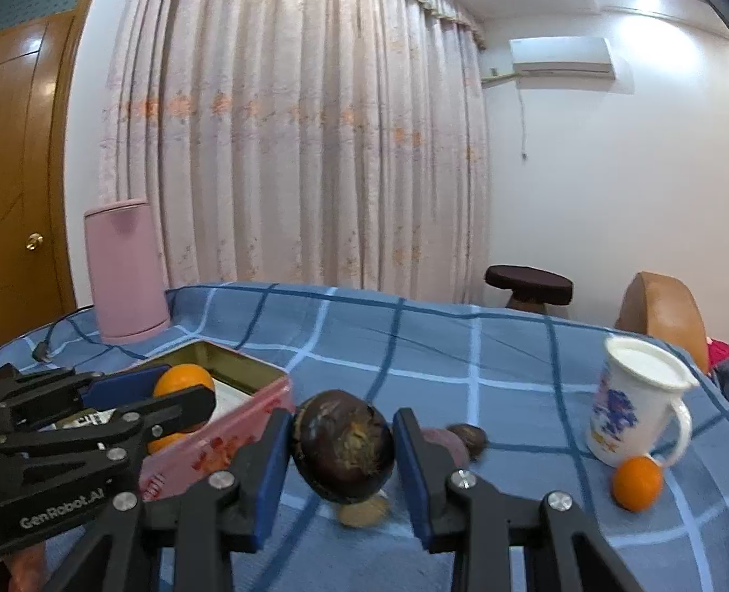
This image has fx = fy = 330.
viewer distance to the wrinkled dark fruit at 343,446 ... 10.0 centimetres
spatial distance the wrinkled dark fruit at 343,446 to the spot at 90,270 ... 53.3 centimetres
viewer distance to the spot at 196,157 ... 103.2 centimetres
